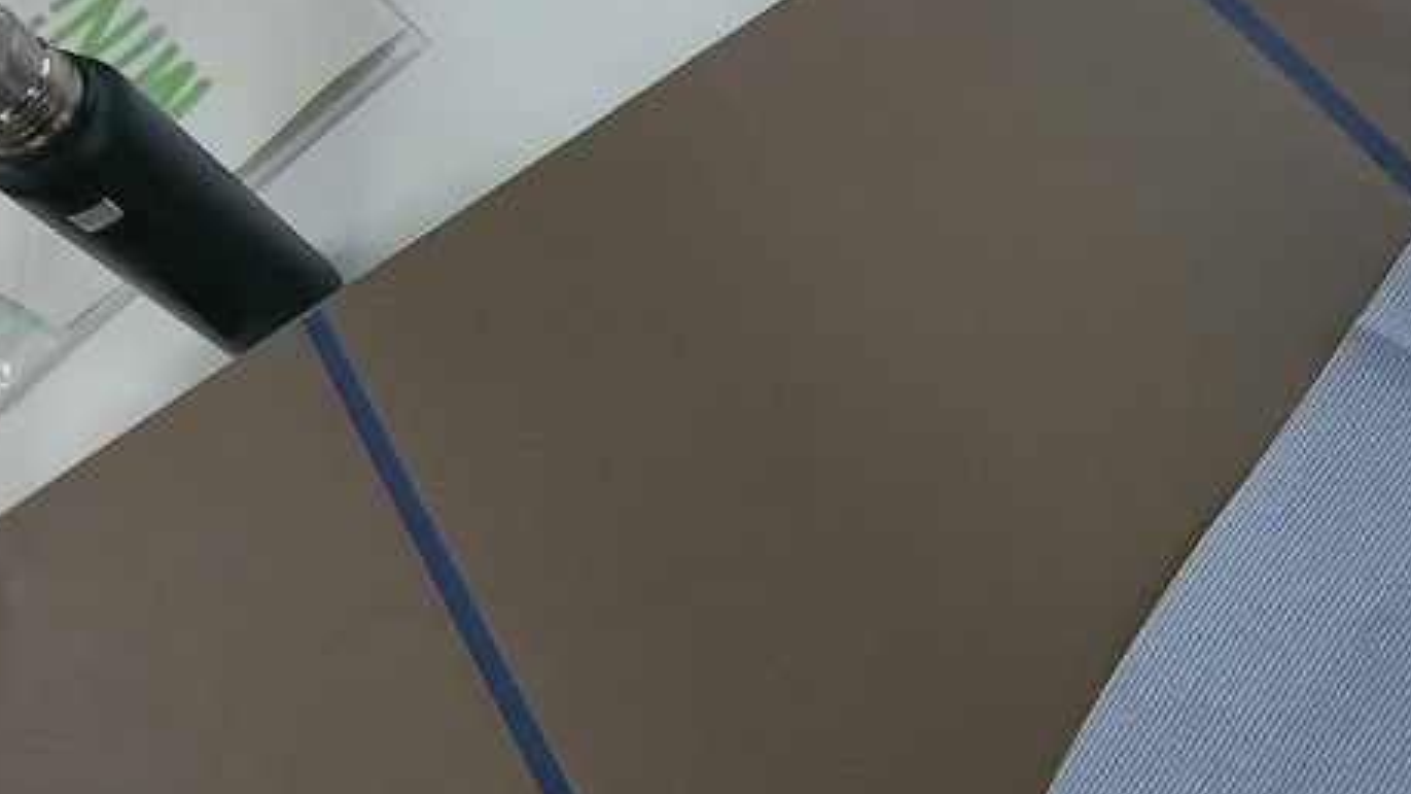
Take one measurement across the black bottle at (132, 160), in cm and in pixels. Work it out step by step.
True span ≈ 6.5 cm
Endpoints: (66, 236), (169, 120)
Span in pixels = √((169 − 66)² + (236 − 120)²) = 155 px
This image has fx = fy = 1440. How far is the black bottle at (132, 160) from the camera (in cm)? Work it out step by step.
Depth = focal length × true span ÷ span in pixels = 1440 × 6.5 ÷ 155 = 60.4 cm
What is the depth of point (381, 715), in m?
0.557
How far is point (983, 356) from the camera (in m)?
0.567
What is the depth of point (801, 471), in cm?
56.3
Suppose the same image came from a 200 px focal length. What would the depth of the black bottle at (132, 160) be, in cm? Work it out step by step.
Depth = focal length × true span ÷ span in pixels = 200 × 6.5 ÷ 155 = 8.4 cm
